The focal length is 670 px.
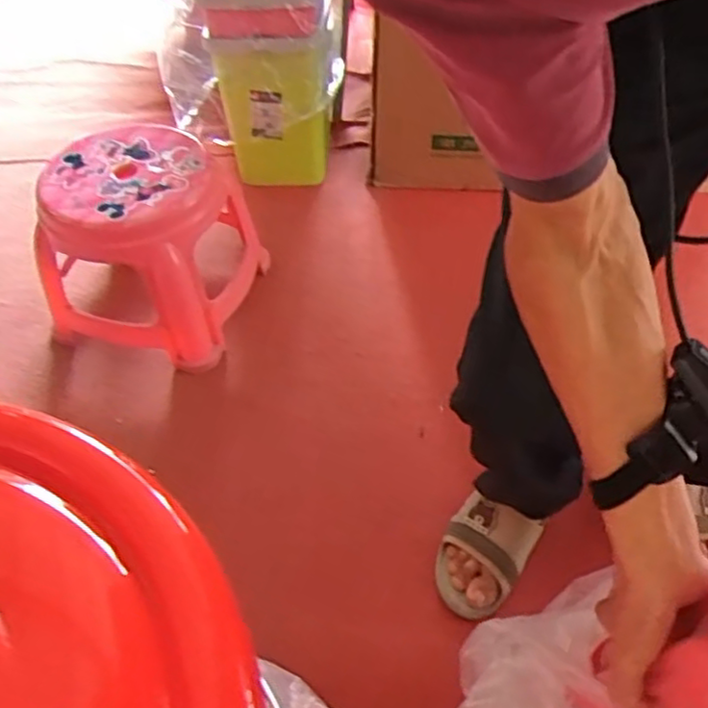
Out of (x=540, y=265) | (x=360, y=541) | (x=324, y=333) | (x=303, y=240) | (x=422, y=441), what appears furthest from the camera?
(x=303, y=240)

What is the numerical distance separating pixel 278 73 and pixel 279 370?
1.729 feet

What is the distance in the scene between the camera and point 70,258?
1100 mm

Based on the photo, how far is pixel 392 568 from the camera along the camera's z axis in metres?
0.89

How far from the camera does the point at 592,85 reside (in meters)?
0.31

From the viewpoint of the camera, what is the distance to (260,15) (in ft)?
3.68

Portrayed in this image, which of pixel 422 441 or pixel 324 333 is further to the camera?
pixel 324 333

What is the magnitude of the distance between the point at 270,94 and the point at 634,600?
1.05 meters

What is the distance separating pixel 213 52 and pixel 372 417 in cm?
75.7

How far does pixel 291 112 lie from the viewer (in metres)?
1.22

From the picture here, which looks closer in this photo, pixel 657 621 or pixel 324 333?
pixel 657 621

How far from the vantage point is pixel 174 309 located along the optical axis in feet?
3.40

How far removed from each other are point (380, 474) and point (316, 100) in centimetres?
70.9

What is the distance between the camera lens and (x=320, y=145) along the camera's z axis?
1.38 meters

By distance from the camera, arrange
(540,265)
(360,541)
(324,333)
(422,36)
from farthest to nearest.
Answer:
(324,333) → (360,541) → (540,265) → (422,36)

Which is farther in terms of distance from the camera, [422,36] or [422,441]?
[422,441]

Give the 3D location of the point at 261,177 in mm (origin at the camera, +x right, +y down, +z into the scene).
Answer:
(-175, -333, 1268)

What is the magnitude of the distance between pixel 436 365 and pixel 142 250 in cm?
48.5

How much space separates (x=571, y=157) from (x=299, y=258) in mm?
932

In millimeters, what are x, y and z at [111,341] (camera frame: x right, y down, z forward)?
(-376, -19, 1042)

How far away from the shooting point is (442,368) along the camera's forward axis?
1078 millimetres

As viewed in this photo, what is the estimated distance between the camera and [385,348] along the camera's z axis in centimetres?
112.7

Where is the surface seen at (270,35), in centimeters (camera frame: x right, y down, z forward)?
(-13.9, -53.4, 112.6)
